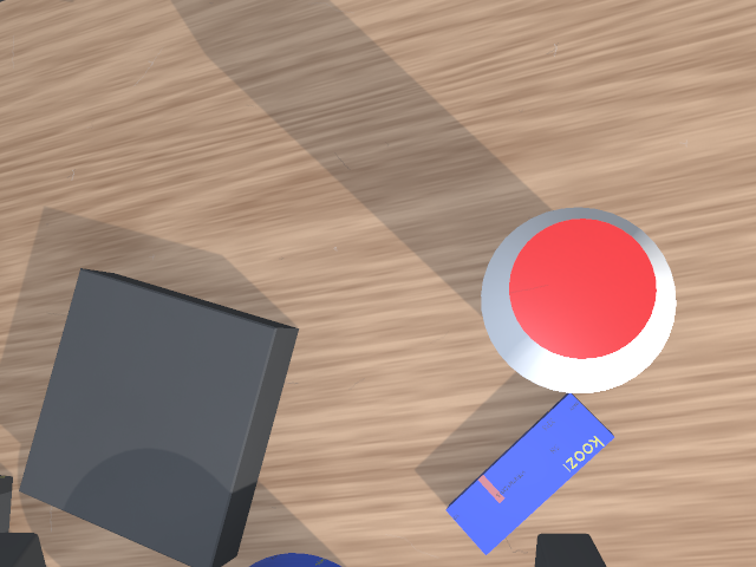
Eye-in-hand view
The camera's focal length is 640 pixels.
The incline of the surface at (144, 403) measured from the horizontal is 0 deg.
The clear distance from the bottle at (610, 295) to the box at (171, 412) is 4 inches.
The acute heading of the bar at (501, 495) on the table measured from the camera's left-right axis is 44 deg.
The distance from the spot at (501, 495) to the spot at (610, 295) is 6 inches.
